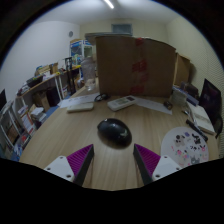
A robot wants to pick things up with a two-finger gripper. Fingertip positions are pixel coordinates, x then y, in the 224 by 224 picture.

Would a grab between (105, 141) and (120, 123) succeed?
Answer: Yes

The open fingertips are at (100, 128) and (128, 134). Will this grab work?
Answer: No

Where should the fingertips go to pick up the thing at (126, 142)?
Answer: [[110, 145], [130, 128]]

